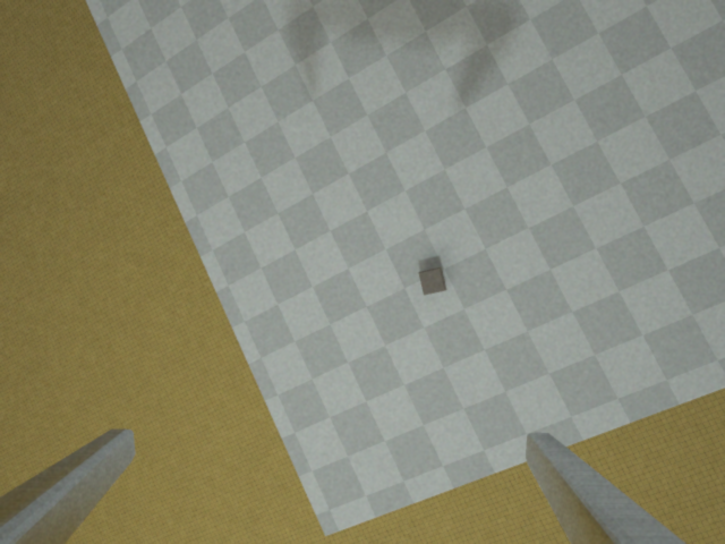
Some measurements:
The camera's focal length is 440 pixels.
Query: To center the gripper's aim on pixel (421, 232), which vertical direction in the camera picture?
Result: Up
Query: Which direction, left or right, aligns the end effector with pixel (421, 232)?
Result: Right
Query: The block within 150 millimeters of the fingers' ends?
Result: Nope
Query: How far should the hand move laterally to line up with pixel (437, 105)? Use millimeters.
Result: Right: 74 millimeters
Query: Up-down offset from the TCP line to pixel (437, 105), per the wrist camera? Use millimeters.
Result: Up: 145 millimeters
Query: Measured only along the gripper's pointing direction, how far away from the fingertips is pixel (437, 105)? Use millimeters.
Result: 311 millimeters
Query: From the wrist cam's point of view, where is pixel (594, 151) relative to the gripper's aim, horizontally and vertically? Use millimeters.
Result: Right: 201 millimeters, up: 102 millimeters
